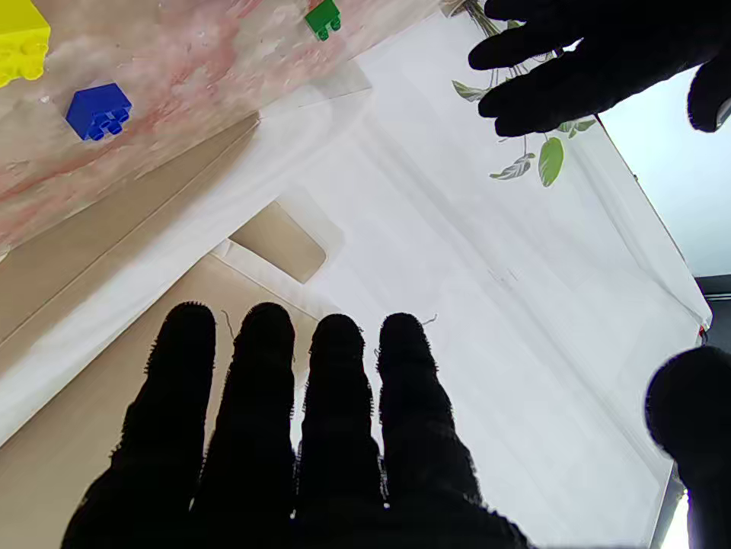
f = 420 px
In camera coordinates, the blue brick at (x=97, y=111) has a depth of 276 millimetres.
Measured point to point, the point at (x=244, y=65) and the blue brick at (x=97, y=111) are 189 millimetres apart.
As far as I can tell, the point at (x=244, y=65) is 423 millimetres from the camera.
The image puts the point at (x=66, y=70) at a depth of 239 millimetres.
A straight line from the point at (x=66, y=70) to the point at (x=400, y=93) would be 641 millimetres long.
Weighing the point at (x=46, y=468) against the point at (x=496, y=259) for camera distance, the nearer is the point at (x=46, y=468).
The image puts the point at (x=403, y=219) at a depth of 725 millimetres.
The image puts the point at (x=400, y=93) at a depth of 789 millimetres.
